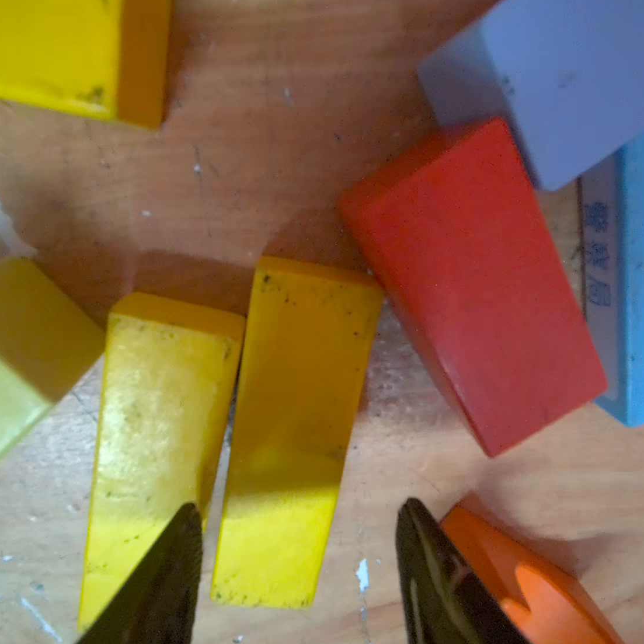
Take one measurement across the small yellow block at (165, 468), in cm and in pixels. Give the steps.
True size ~ 2.9 cm
Edge pixels: (96, 459), (214, 476)
Size in the image = sqrt((214 - 96)**2 + (476 - 459)**2) = 119 px
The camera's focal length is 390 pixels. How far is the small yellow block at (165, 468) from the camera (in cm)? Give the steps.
Depth = focal length * true size / size in the image = 390 * 2.9 / 119 = 9.5 cm
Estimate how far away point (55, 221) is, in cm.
9.5
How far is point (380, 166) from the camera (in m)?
0.096
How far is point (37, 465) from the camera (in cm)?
11.2
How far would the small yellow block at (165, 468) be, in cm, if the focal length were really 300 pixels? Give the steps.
Depth = focal length * true size / size in the image = 300 * 2.9 / 119 = 7.3 cm
